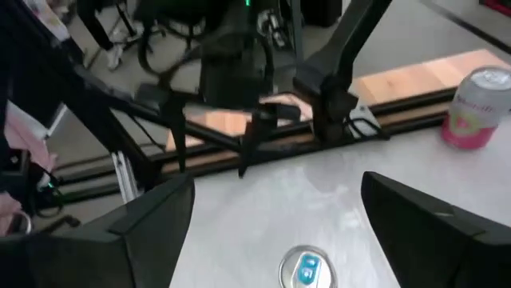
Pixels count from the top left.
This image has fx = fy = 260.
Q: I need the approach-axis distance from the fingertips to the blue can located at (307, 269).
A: About 8.0 centimetres along the axis.
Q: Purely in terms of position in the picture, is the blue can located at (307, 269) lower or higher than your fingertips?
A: In the picture, the blue can located at (307, 269) appears lower than the fingertips.
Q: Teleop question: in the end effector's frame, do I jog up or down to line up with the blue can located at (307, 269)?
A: It's down in the gripper's frame.
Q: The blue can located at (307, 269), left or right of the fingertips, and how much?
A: 3.6 centimetres right or so.
